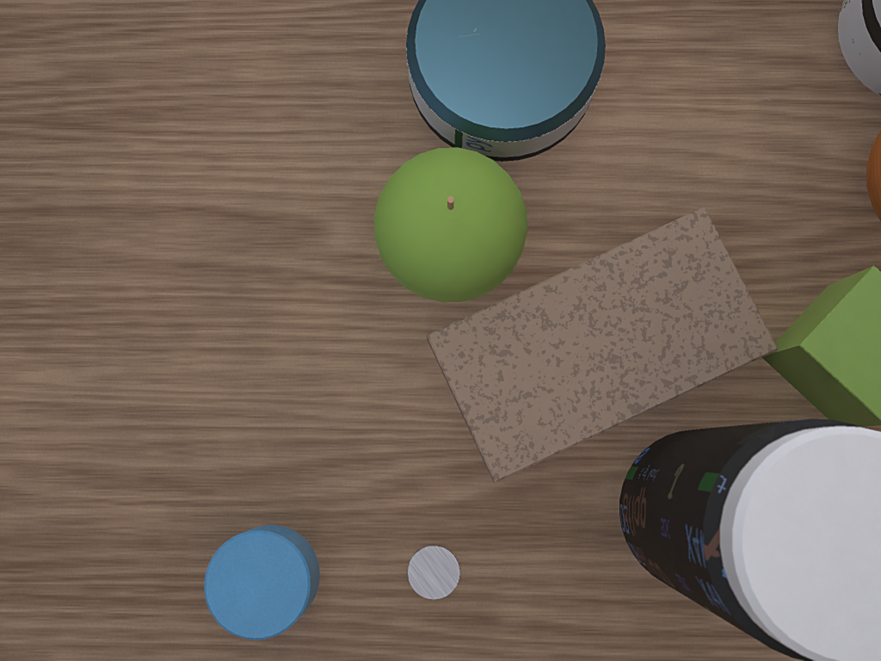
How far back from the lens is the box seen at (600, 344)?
~37.8 cm.
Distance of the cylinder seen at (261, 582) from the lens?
~35.9 cm.
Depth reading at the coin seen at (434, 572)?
~38.4 cm.
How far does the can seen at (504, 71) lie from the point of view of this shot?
~37.9 cm.
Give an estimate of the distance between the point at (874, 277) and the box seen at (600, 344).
~11.0 cm.
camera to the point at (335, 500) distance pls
~39.1 cm.
